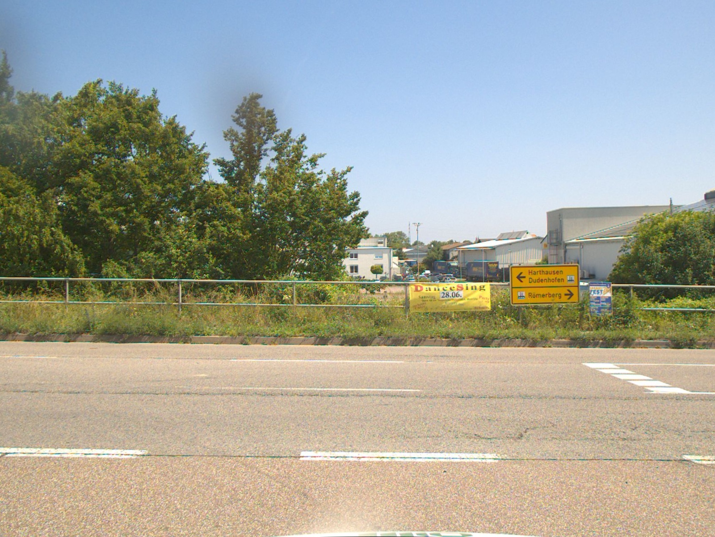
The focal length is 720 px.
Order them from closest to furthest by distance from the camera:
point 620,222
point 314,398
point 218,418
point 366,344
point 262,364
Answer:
point 218,418 < point 314,398 < point 262,364 < point 366,344 < point 620,222

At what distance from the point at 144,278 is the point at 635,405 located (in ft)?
51.7

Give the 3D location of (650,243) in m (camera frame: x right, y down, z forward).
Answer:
(13.22, -1.07, 32.24)

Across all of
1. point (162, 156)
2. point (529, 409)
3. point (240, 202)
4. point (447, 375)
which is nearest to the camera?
point (529, 409)

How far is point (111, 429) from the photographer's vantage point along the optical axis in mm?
6901

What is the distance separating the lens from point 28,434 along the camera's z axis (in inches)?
265

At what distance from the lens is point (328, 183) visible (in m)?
24.3

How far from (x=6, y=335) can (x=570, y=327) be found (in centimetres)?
1264

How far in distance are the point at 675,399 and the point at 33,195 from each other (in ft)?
63.3

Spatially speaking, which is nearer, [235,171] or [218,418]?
[218,418]

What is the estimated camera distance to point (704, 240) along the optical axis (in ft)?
98.4

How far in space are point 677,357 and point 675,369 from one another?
2.10 metres

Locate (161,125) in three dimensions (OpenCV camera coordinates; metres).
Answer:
(-6.12, -4.24, 22.65)

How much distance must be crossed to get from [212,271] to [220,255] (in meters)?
1.93

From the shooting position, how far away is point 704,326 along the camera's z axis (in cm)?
1856

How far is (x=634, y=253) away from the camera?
32.5 meters

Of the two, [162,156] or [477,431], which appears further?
[162,156]

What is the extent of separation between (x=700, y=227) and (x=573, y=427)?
995 inches

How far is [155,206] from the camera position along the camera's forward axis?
23.6m

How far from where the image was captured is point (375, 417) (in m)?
7.59

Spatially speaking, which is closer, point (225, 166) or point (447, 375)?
point (447, 375)

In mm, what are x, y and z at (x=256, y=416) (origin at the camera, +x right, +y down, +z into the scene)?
(-1031, 1437, 7388)

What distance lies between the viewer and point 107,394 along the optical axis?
29.1 feet
